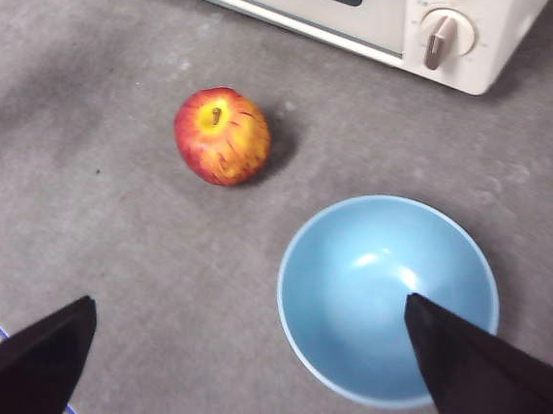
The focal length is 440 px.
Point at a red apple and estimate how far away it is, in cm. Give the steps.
Location: (223, 134)
Endpoints: (186, 101), (258, 172)
Size in the image = √((258 - 186)² + (172 - 101)²) = 101 px
Real size ≈ 7.8 cm
Depth = focal length · real size / size in the image = 440 · 7.8 / 101 = 34.0 cm
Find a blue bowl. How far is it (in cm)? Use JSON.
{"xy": [386, 296], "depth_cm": 29.9}
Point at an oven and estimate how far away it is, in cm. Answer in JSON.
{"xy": [388, 12], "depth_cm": 30.8}
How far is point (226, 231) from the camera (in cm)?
35.3
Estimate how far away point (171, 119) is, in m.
0.41
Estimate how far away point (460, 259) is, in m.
0.26
